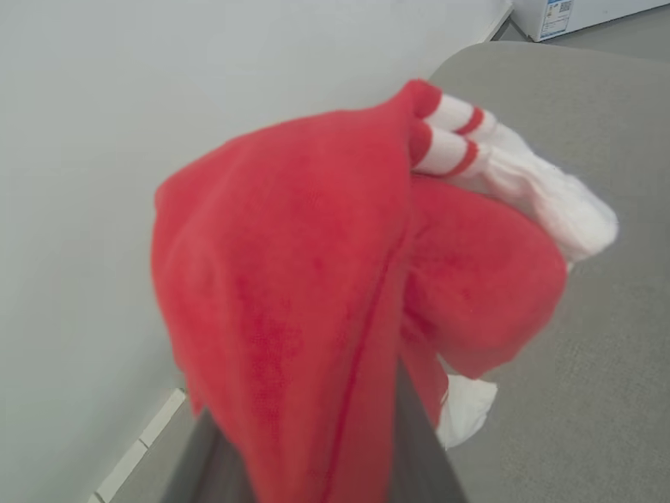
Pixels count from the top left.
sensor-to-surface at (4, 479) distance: 48.2 cm
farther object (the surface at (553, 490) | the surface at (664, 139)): The surface at (664, 139)
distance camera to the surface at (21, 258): 38.7 cm
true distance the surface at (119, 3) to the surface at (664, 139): 60.5 cm
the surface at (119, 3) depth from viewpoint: 35.0 cm
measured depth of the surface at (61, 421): 50.4 cm
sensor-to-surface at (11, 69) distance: 31.7 cm
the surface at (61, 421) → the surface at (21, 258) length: 23.7 cm
